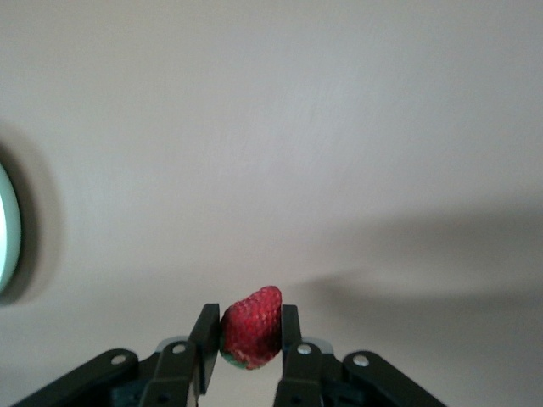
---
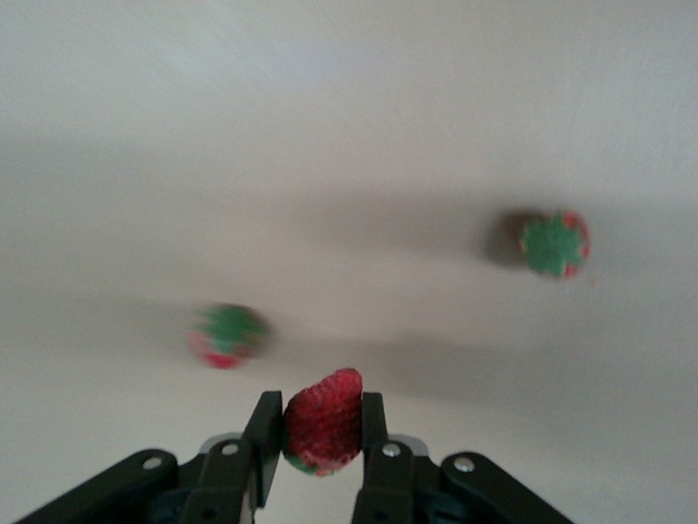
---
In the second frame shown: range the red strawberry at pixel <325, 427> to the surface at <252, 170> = 4.9 in
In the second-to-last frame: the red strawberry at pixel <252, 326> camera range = 5.8 in
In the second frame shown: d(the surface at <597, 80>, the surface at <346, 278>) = 5.8 in
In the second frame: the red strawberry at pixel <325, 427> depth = 5.6 in
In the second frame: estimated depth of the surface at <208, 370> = 9.5 in
